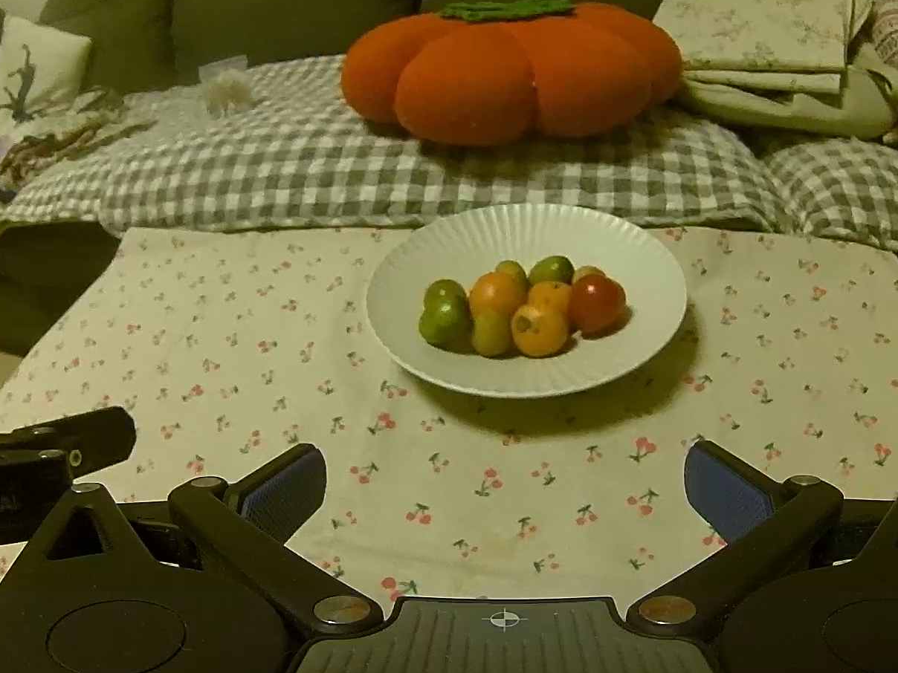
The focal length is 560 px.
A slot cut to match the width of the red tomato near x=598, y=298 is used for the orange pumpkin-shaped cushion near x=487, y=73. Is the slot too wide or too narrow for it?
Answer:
Too narrow.
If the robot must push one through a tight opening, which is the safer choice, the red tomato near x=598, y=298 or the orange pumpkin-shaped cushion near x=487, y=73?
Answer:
The red tomato.
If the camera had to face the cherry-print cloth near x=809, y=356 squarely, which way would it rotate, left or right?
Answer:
Right.
